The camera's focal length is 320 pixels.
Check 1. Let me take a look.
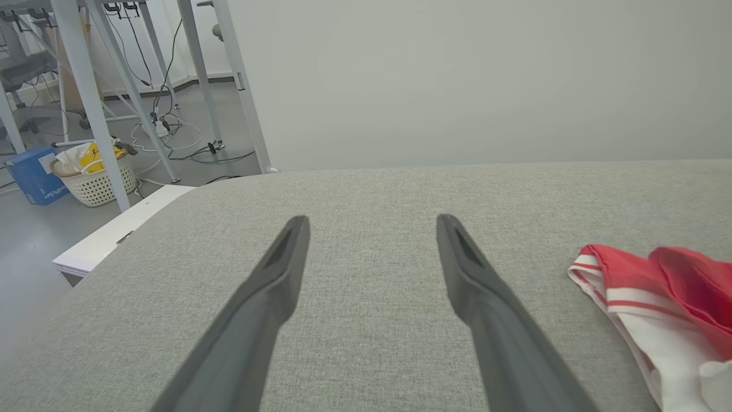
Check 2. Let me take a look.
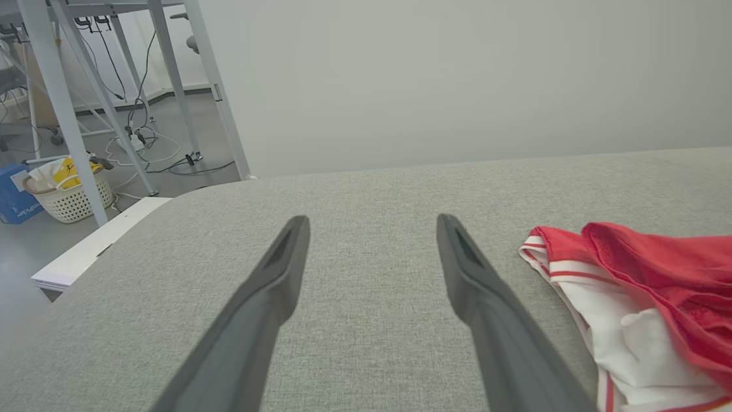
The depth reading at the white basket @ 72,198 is 1173 millimetres.
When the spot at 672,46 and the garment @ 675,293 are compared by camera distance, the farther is the spot at 672,46.
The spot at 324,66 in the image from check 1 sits 603 millimetres from the camera.
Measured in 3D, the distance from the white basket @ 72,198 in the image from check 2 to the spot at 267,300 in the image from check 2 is 1565 millimetres.
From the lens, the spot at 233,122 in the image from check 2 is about 698 millimetres away.
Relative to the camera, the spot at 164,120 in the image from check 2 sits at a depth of 2288 millimetres.
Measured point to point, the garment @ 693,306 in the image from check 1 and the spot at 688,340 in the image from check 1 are 19 millimetres apart.
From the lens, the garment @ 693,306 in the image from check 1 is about 169 millimetres away.
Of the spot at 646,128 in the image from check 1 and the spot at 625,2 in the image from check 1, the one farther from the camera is the spot at 646,128 in the image from check 1.
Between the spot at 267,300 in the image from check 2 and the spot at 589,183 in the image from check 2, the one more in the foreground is the spot at 267,300 in the image from check 2.
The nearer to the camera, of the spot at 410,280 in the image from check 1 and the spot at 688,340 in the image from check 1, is the spot at 688,340 in the image from check 1.
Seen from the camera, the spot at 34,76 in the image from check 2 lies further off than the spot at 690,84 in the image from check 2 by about 1249 millimetres.
